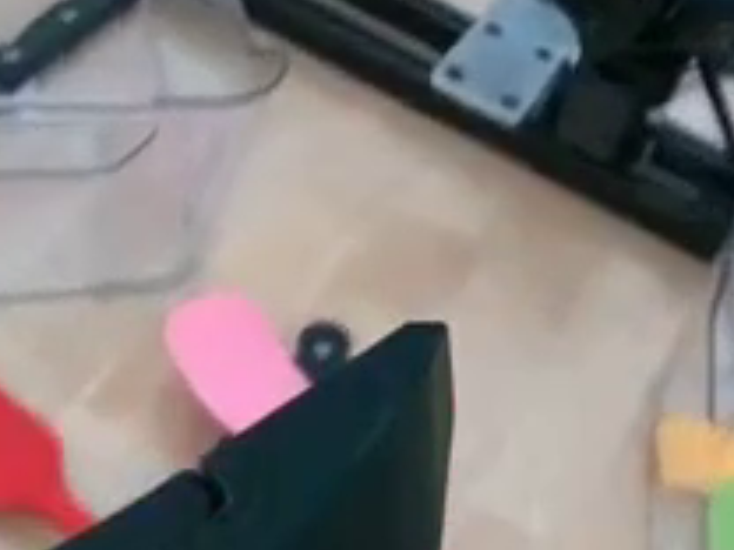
**Checking: how far is the spot at pixel 72,315 from the spot at pixel 72,121?
[1] 9.4 cm
[2] 32.4 cm
[3] 17.4 cm
[4] 60.2 cm**
1

**i need the depth for the spot at pixel 584,495
[1] 27.6 cm
[2] 44.7 cm
[3] 17.0 cm
[4] 10.5 cm**
2

**Distance, the spot at pixel 453,195 to the spot at pixel 396,407?
[1] 46.3 cm
[2] 72.2 cm**
1

**As seen in the photo, which lies farther from the camera: the spot at pixel 453,195 or the spot at pixel 72,121?
[1] the spot at pixel 72,121
[2] the spot at pixel 453,195**
2

**Is the spot at pixel 608,178 or is the spot at pixel 125,181 the farther one from the camera?
[1] the spot at pixel 608,178
[2] the spot at pixel 125,181**
1

**Could you check which is nearer to the camera, the spot at pixel 396,407 or the spot at pixel 72,315?
[1] the spot at pixel 396,407
[2] the spot at pixel 72,315**
1

**How far off is the spot at pixel 608,178 from the spot at pixel 584,495?
[1] 9.6 cm
[2] 17.9 cm
[3] 33.4 cm
[4] 62.3 cm**
2

